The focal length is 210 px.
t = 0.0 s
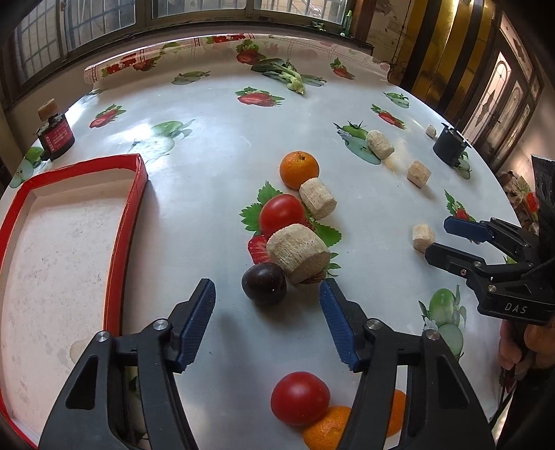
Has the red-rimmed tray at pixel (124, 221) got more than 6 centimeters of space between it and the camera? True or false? True
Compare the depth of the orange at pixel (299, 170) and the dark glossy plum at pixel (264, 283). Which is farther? The orange
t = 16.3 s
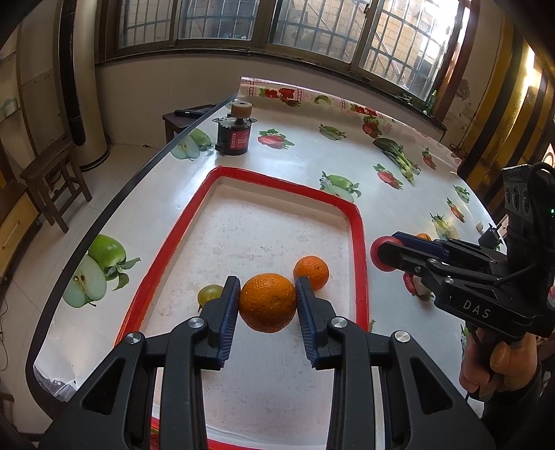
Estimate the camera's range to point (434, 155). Approximately 59 centimeters
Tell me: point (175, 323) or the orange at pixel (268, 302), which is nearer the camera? The orange at pixel (268, 302)
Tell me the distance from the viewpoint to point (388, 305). Approximately 22 centimeters
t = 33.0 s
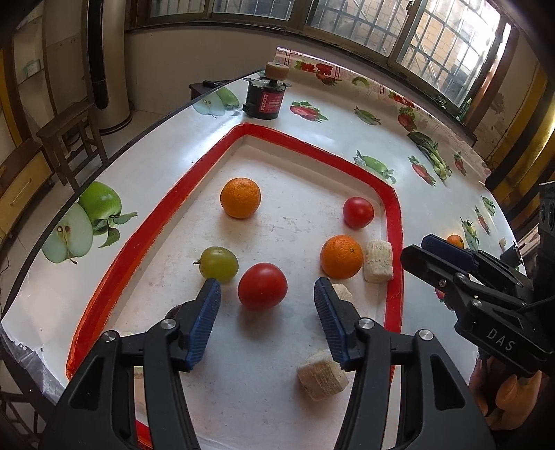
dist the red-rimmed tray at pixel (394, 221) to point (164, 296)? Approximately 23 centimeters
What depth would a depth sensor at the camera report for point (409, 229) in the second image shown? Approximately 32 centimeters
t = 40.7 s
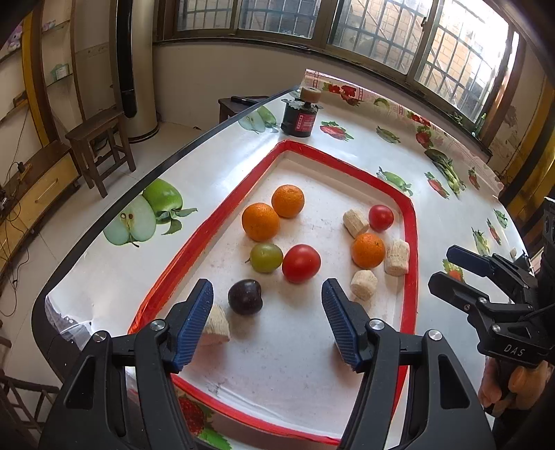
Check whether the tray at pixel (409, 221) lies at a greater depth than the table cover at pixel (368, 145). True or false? False
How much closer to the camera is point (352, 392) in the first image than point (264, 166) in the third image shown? 13 centimeters
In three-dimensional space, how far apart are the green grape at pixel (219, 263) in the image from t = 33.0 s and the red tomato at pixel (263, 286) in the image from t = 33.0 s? Approximately 3 centimeters
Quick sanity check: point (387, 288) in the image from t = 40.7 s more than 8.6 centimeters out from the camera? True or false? True
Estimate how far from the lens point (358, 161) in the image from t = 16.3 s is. Approximately 44 centimeters
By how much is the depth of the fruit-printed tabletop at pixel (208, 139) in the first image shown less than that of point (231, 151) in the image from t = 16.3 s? 13 centimeters
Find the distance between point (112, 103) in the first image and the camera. Approximately 29 centimeters
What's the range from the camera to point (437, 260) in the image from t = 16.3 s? Approximately 12 centimeters
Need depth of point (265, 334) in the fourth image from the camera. Approximately 15 centimeters
